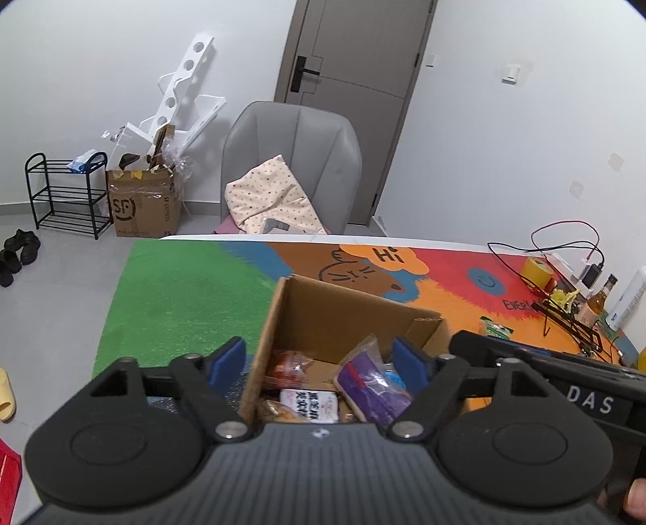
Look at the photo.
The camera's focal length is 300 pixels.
Which one is more distant from the lens: point (462,83) or the open brown cardboard box at (347,307)?
A. point (462,83)
B. the open brown cardboard box at (347,307)
A
What is the depth value of point (106,154)?
A. 2.3 ft
B. 4.5 ft
B
Along the viewing direction, how far away is point (110,120)?
A. 2.3 ft
B. 4.4 ft
B
is point (283,322) more distant from the lens than point (291,38)
A. Yes
B. No
B
whats closer to the camera point (381,30) or point (558,247)
A. point (381,30)
B. point (558,247)
B
